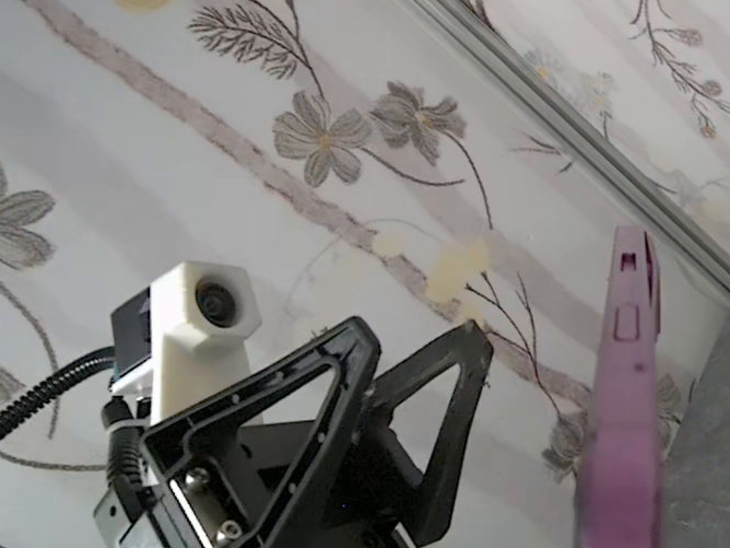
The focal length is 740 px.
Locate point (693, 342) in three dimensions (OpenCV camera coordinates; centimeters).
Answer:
(41.8, 8.8, 89.4)

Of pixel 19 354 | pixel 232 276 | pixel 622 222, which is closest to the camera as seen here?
pixel 232 276

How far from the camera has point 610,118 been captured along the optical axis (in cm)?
85.9

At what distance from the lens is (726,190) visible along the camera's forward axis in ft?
2.663

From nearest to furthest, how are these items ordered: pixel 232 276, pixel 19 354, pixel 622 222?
pixel 232 276 → pixel 19 354 → pixel 622 222

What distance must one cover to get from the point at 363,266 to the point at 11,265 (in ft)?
0.958

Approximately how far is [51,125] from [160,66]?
0.103 m

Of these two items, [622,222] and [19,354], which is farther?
[622,222]

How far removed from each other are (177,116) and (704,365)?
65.8cm

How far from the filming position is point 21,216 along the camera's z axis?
0.776 meters

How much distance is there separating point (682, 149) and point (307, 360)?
0.691 m

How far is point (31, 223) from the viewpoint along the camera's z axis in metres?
0.776

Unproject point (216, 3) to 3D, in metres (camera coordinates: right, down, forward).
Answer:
(-0.139, -0.262, 0.837)

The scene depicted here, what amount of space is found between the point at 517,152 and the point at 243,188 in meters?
0.307

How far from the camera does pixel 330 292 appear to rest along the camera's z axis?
82.6cm

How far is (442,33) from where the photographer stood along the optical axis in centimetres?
88.6

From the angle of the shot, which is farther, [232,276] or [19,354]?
[19,354]

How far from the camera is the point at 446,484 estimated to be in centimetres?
30.0

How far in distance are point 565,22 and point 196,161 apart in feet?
1.310

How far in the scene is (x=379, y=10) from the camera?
87.6 cm

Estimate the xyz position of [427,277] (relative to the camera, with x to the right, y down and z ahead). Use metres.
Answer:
(0.075, 0.002, 0.850)

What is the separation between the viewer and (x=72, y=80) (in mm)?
798
